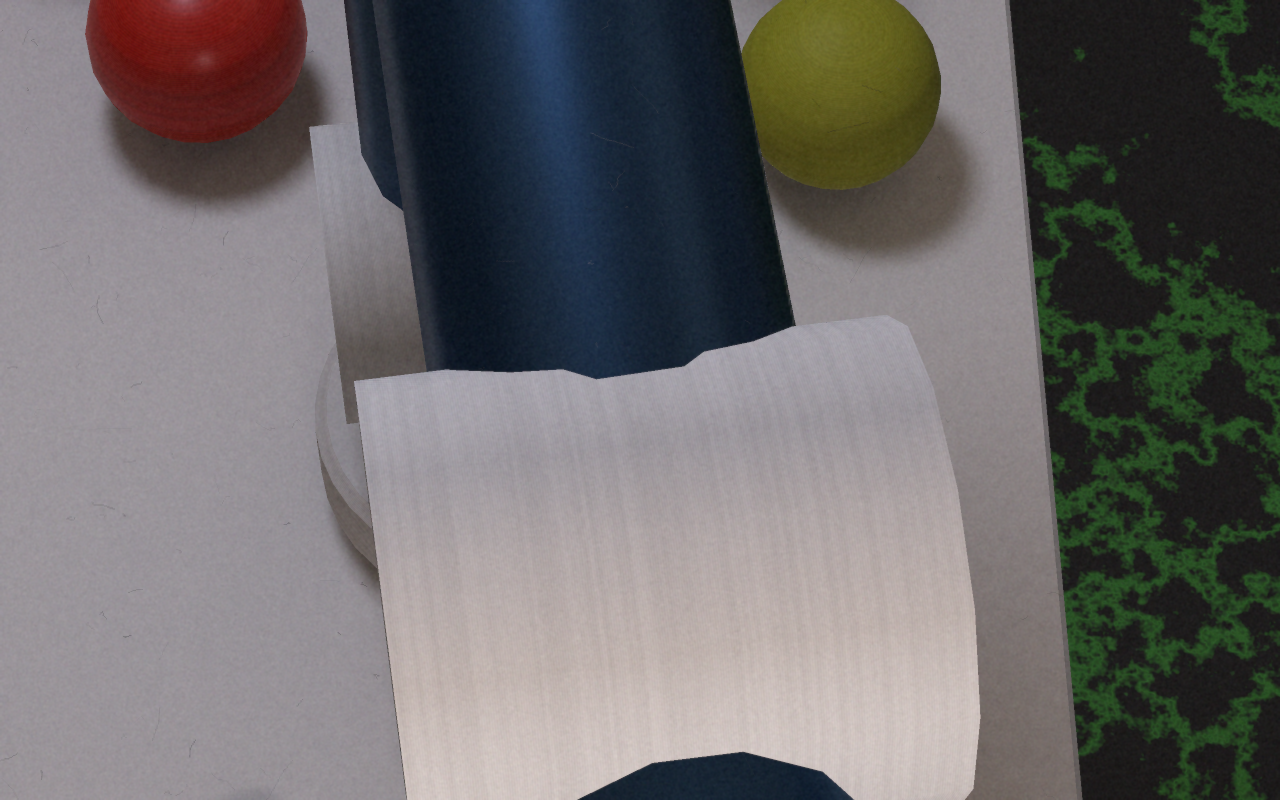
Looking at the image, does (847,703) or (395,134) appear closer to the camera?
(847,703)

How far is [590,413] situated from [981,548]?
0.50 m

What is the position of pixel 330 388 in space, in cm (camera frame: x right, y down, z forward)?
(-9.9, -0.4, 99.1)

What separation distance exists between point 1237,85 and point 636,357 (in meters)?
1.74

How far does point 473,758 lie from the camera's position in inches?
19.85

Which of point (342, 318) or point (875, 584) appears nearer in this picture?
point (875, 584)

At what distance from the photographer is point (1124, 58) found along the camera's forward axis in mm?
2208

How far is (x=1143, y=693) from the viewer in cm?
195.7

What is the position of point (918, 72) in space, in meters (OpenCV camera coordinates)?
(0.093, -0.109, 1.030)

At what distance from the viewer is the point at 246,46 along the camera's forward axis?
1032 mm

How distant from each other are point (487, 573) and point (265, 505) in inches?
20.35

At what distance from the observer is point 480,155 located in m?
0.55

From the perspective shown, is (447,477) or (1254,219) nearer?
(447,477)

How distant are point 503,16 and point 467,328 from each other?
0.191 ft

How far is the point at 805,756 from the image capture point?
20.24 inches

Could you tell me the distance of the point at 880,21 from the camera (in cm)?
102.8

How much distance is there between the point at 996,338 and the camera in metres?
1.05
